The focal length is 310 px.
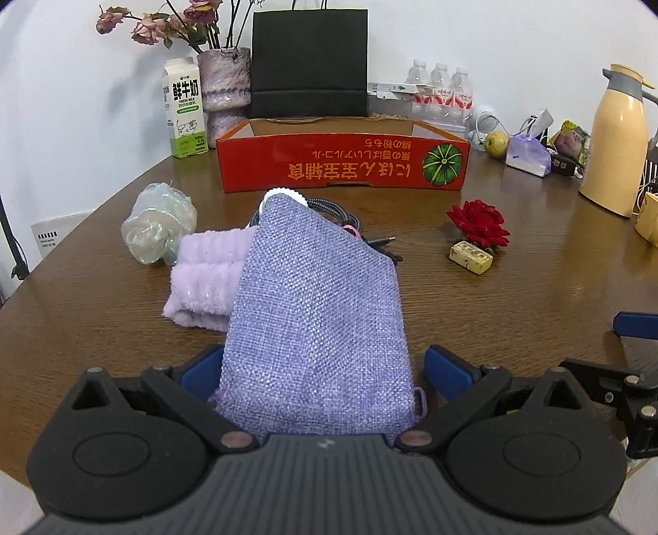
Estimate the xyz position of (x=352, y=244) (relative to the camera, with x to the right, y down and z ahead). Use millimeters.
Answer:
(16, -19, 193)

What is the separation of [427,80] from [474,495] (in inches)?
34.06

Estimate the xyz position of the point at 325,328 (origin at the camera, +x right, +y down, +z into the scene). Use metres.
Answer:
(-0.001, 0.026, 0.145)

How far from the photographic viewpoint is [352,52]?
53.7cm

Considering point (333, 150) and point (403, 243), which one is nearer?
point (403, 243)

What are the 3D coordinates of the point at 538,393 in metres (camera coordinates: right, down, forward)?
(0.063, 0.036, 0.070)

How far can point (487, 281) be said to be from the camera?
217mm

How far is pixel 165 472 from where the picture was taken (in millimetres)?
44

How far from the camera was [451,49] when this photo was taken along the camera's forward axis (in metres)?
0.614

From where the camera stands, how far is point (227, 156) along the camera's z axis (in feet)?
1.122

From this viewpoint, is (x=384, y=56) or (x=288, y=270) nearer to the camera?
(x=288, y=270)

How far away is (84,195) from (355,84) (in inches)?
35.55

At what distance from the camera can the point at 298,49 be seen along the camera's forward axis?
53.4 cm

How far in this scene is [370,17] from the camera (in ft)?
1.868

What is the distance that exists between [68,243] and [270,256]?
1.047 ft

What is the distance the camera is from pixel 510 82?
65.7 cm

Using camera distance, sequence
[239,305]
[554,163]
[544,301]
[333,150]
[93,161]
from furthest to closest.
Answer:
1. [93,161]
2. [554,163]
3. [333,150]
4. [544,301]
5. [239,305]

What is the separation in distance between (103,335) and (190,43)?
25.69 inches

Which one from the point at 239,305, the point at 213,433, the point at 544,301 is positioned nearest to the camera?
the point at 213,433

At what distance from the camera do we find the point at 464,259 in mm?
229

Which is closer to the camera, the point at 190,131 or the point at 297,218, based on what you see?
the point at 297,218

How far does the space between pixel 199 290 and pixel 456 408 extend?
13.5 cm

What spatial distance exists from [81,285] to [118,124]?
0.742 meters
